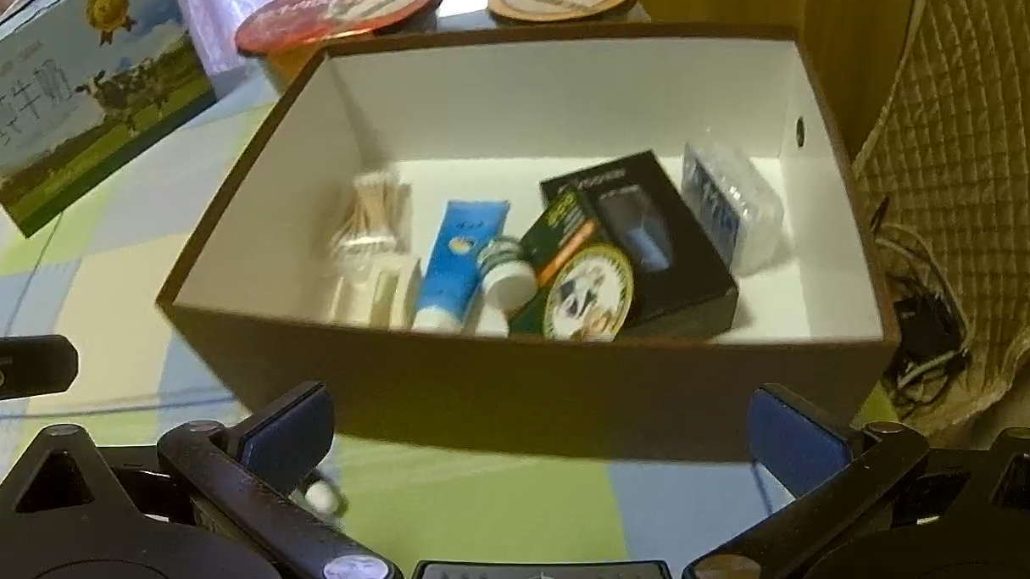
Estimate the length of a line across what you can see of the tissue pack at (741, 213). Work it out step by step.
Actual size ≈ 9.3 cm
Edge pixels: (694, 140), (773, 262)
Size in the image = √((773 - 694)² + (262 - 140)²) = 145 px
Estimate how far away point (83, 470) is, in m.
0.064
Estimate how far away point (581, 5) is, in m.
0.481
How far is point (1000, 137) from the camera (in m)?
0.596
